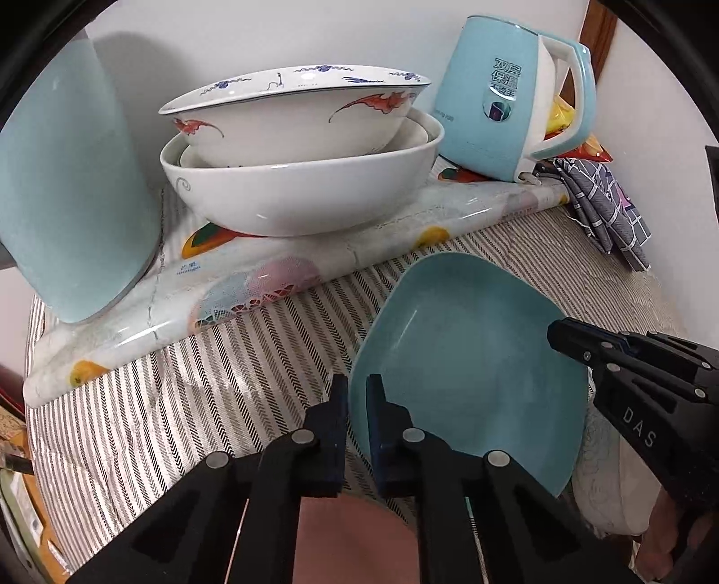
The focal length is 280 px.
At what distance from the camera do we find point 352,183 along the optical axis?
11.6 centimetres

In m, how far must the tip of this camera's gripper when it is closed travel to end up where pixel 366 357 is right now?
0.01

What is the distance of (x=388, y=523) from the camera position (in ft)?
0.27

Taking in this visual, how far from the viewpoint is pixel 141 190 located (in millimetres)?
140

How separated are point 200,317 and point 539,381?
0.660 feet

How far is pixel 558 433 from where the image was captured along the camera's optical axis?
0.383ft

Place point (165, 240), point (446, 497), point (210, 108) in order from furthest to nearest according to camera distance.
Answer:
1. point (165, 240)
2. point (210, 108)
3. point (446, 497)

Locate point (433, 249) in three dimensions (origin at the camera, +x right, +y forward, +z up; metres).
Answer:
(0.058, 0.196, 0.046)

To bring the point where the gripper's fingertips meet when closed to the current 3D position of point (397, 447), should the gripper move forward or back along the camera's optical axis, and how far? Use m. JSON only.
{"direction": "back", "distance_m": 0.057}

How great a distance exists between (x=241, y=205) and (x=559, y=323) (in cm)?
18.5

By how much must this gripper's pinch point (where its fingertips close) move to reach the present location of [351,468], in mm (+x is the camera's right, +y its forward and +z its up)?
(-2, -10, -42)

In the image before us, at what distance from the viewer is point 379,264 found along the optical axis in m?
0.18

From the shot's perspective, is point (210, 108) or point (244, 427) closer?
point (210, 108)

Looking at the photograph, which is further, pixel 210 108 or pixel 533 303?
pixel 533 303

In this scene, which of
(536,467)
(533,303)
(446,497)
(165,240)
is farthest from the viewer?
(165,240)

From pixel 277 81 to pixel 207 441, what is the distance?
285 mm

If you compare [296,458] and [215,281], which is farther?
[215,281]

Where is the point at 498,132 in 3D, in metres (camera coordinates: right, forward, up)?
(0.147, 0.211, 0.184)

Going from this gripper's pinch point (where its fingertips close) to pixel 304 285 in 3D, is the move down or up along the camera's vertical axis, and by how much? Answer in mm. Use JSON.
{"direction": "up", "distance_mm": 50}

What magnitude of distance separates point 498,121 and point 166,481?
0.39 meters

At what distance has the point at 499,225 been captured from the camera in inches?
9.02

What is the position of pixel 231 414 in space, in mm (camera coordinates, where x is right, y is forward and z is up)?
(-64, 126, -53)

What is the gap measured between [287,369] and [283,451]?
76 millimetres

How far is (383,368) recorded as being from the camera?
5.47 inches

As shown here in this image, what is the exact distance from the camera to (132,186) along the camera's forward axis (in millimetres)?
126

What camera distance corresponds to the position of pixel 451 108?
22.5 centimetres

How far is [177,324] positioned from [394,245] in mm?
136
